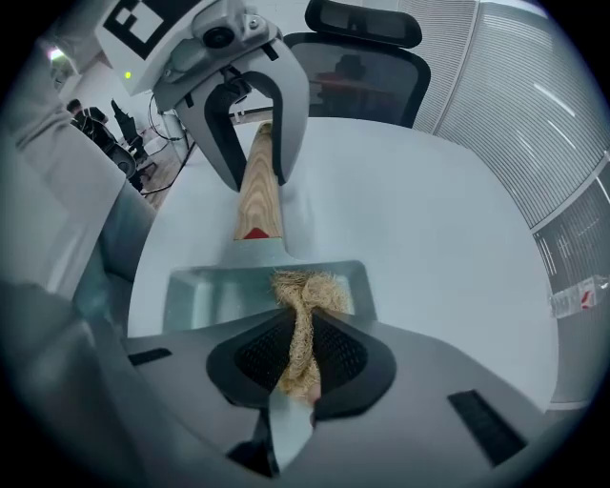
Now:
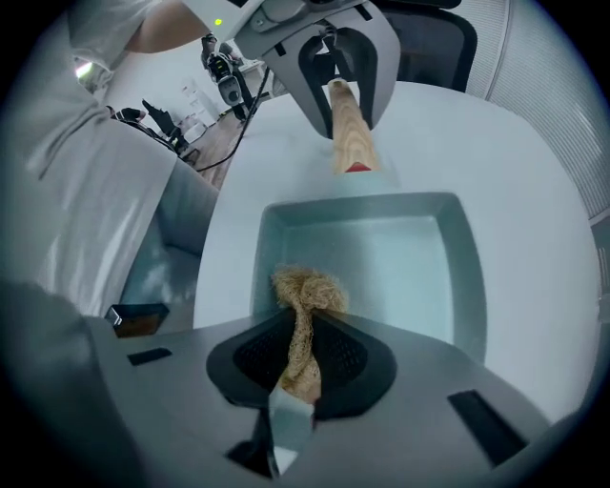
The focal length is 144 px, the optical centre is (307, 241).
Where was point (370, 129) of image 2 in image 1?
[280, 183]
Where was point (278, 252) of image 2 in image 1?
[190, 311]
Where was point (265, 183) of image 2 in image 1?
[188, 231]
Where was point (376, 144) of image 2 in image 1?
[300, 192]
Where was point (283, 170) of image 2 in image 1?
[206, 217]
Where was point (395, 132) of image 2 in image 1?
[322, 178]
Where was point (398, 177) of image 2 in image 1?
[314, 231]
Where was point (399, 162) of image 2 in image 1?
[319, 213]
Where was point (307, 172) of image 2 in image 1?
[227, 222]
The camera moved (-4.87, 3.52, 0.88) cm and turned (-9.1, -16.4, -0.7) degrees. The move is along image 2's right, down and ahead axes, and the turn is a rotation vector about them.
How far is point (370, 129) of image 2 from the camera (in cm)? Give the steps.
In image 1: (280, 183)
Lens distortion: too large to triangulate
Depth by eye ~ 11.2 cm
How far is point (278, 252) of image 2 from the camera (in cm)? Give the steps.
In image 1: (190, 311)
Lens distortion: too large to triangulate
Depth by eye ~ 13.4 cm
